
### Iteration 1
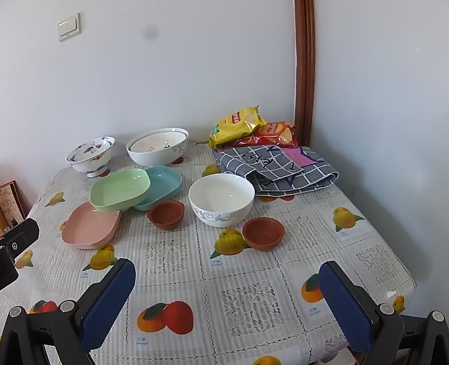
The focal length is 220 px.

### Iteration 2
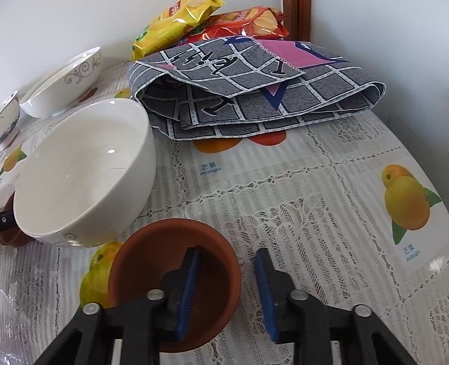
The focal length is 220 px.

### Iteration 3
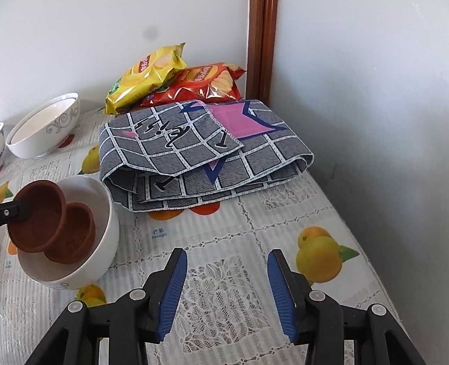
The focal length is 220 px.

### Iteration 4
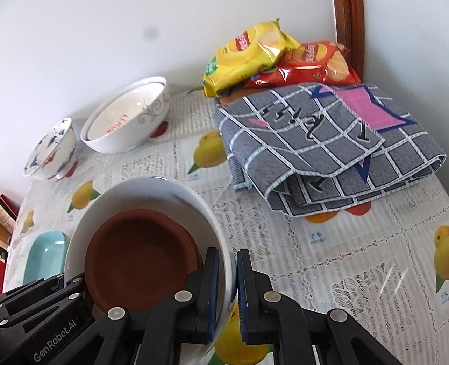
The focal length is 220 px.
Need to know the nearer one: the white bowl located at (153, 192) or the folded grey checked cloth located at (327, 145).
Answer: The white bowl is in front.
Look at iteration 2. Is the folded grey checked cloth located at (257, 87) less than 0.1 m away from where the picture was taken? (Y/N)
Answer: N
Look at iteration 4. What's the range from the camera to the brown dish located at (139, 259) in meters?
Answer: It's about 0.124 m away.
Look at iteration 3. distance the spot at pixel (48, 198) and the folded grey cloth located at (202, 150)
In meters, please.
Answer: Roughly 0.189 m.
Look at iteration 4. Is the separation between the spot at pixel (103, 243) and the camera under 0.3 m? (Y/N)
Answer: Y
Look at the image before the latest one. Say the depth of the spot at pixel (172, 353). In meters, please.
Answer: Depth: 0.134 m.
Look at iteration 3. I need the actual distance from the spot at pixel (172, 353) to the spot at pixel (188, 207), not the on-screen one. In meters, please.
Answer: 0.152 m or so.
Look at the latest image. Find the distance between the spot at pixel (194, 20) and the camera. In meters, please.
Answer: It's about 0.360 m away.
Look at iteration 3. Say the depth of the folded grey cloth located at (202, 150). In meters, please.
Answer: I'd estimate 0.268 m.
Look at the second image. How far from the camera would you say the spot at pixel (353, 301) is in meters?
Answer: I'd say 0.099 m.
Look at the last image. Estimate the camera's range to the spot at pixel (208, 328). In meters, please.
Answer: Depth: 0.062 m.
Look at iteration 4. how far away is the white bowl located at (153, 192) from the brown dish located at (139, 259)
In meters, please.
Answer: Just about 0.044 m.
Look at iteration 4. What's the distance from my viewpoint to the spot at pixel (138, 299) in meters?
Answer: Approximately 0.111 m.
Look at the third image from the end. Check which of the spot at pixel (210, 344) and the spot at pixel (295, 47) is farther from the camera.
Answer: I'd go with the spot at pixel (295, 47).
